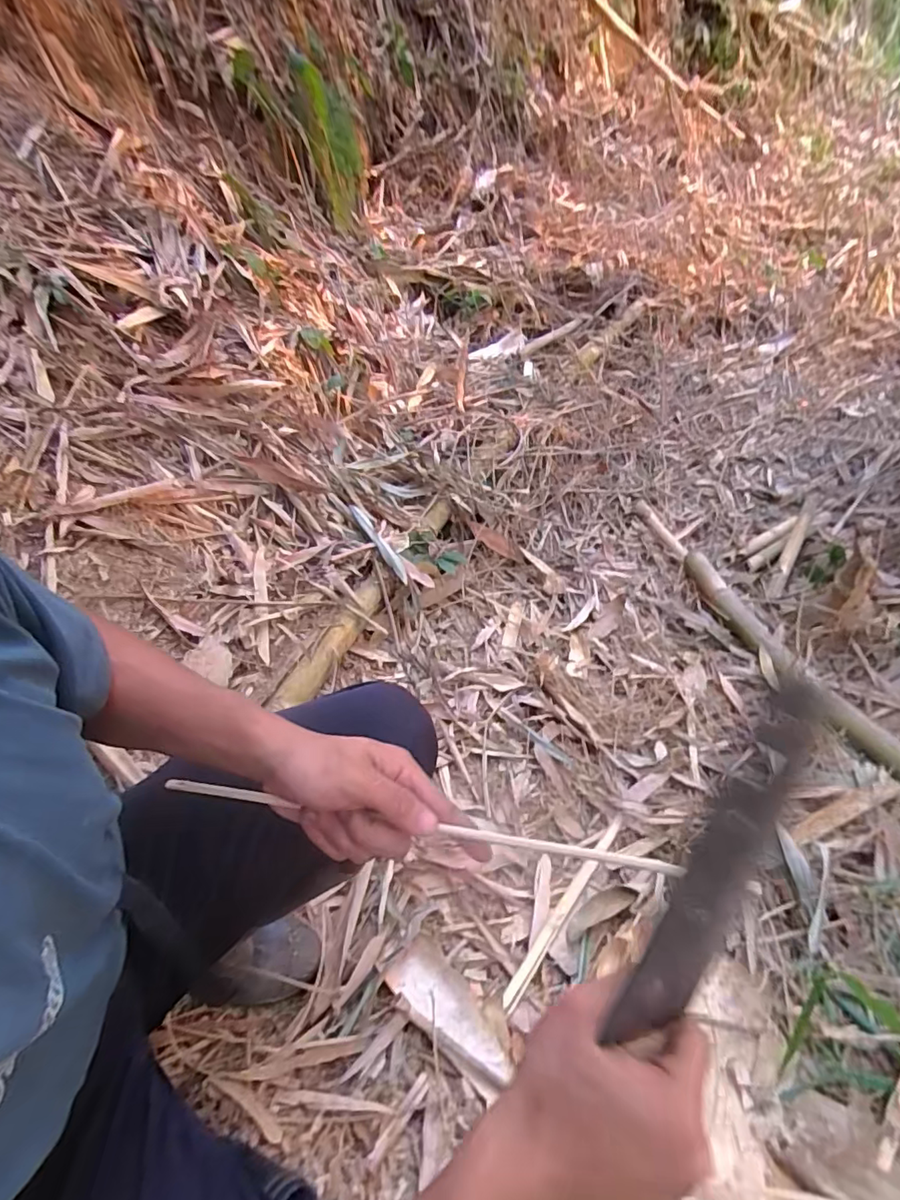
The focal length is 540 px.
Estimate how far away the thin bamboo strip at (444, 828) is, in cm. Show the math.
Opposite edges: (166, 782), (682, 871)
Actual size ≈ 34.8 cm
Size in the image = √((682 - 166)² + (871 - 782)²) = 524 px
Distance = focal length · actual size / size in the image = 540 · 34.8 / 524 = 35.9 cm
